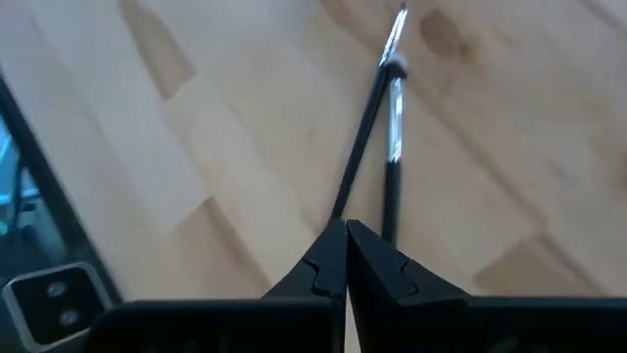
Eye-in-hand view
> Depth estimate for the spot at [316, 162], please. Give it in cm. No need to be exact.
18 centimetres.
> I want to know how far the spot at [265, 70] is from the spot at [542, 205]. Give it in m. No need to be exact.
0.16 metres.
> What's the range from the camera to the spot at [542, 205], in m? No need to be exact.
0.15 metres.
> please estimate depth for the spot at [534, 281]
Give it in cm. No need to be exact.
14 centimetres.
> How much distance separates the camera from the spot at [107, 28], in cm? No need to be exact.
22 centimetres.
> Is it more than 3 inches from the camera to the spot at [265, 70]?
Yes.
